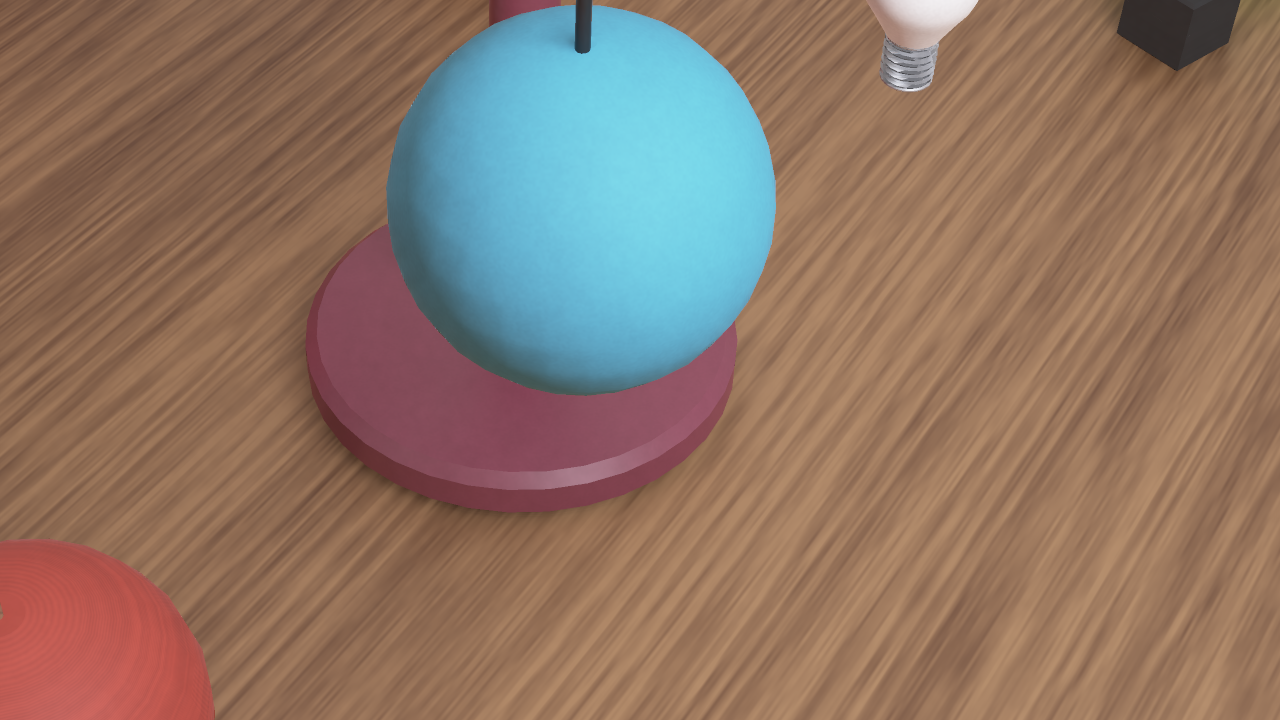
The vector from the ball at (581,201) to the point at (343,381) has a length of 201 mm.
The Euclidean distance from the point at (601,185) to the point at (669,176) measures 11 mm.
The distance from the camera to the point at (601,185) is 333 mm.
